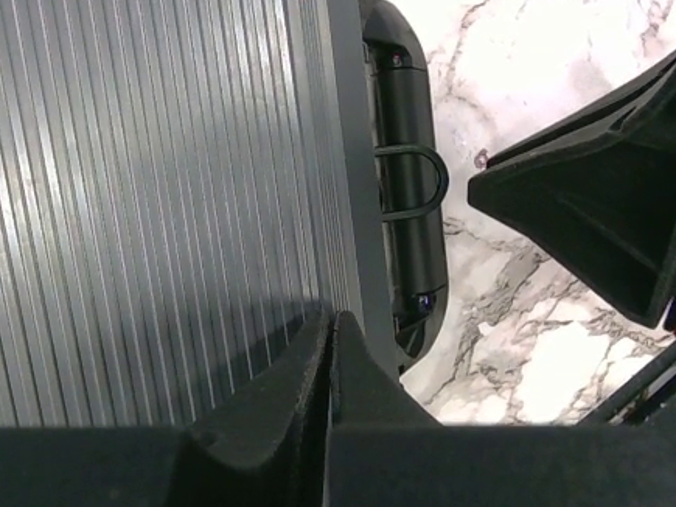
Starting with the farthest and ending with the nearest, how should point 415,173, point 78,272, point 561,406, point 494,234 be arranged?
point 561,406
point 494,234
point 415,173
point 78,272

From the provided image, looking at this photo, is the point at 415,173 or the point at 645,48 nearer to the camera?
the point at 415,173

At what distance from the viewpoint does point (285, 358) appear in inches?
4.37

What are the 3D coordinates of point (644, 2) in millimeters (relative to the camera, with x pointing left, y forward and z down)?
(-150, 288, -123)

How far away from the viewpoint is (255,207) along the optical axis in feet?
0.460

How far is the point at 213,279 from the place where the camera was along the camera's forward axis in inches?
5.51

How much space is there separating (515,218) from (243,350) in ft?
0.368

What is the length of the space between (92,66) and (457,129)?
17.3cm

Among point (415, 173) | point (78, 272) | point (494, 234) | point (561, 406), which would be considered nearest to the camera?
point (78, 272)

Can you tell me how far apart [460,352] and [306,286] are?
5.94 inches

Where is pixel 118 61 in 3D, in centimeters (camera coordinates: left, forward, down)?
(4.6, 13.0, -4.1)

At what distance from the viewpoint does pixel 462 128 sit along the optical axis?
0.874ft

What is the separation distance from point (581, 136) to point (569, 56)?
125mm

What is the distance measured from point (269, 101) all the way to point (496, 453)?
11.7 cm

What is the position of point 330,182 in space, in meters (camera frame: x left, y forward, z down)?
(0.002, 0.145, -0.017)

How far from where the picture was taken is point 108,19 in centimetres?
12.8

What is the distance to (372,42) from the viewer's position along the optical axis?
0.218 m

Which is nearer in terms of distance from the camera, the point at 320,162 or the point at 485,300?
the point at 320,162

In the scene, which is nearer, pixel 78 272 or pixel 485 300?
pixel 78 272

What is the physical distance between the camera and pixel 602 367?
30.2cm

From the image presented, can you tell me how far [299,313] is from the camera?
0.477 ft

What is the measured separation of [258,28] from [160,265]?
0.057m

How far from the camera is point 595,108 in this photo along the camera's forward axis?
0.616 feet
